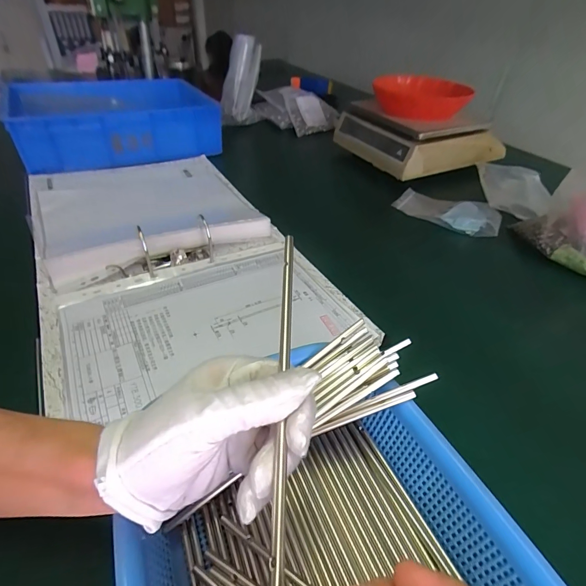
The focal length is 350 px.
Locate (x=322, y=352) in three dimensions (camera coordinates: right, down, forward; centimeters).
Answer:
(2.5, 5.1, 30.3)

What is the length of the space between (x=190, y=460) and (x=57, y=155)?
27.10 inches

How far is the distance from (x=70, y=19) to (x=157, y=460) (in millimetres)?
2092

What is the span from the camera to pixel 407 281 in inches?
26.62

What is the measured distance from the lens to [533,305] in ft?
1.937

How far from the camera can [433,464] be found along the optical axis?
254 millimetres

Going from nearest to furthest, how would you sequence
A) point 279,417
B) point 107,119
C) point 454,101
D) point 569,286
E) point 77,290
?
point 279,417 < point 77,290 < point 569,286 < point 107,119 < point 454,101

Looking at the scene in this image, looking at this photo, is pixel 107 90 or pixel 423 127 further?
pixel 107 90

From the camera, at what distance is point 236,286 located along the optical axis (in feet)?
1.515

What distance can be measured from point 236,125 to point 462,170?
575 millimetres

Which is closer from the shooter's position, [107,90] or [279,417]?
[279,417]

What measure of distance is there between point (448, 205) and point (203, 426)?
0.644 meters

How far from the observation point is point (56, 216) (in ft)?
1.699

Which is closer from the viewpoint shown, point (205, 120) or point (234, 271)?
point (234, 271)

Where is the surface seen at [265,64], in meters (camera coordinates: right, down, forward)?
(-0.094, -0.780, 1.203)

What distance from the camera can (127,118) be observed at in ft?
2.096

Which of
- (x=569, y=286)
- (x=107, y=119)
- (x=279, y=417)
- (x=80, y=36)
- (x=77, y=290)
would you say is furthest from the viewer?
(x=80, y=36)

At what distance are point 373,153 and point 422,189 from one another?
0.138 meters

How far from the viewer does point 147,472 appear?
0.157 m

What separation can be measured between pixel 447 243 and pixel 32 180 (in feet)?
2.426

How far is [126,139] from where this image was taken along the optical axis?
66.0 centimetres

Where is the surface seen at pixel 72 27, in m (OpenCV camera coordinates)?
(-0.983, -1.185, 1.573)

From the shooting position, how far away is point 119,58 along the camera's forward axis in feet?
2.966
